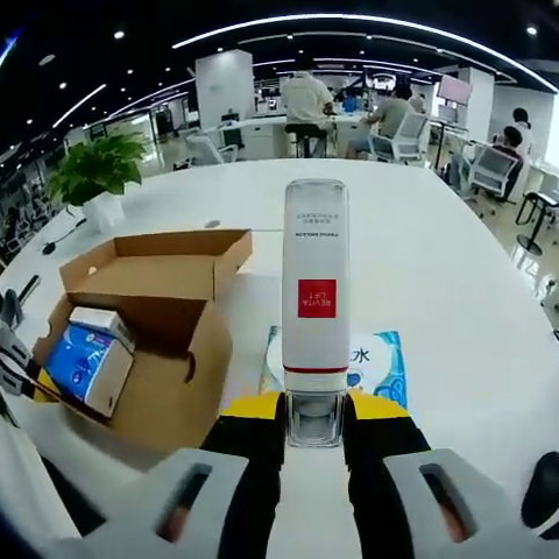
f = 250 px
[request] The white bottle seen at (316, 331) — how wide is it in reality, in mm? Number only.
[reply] 26
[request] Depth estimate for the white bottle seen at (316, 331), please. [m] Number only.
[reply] 0.094
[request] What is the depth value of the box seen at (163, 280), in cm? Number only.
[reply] 28.6
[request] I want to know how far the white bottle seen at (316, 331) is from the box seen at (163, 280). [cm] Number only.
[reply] 27.2
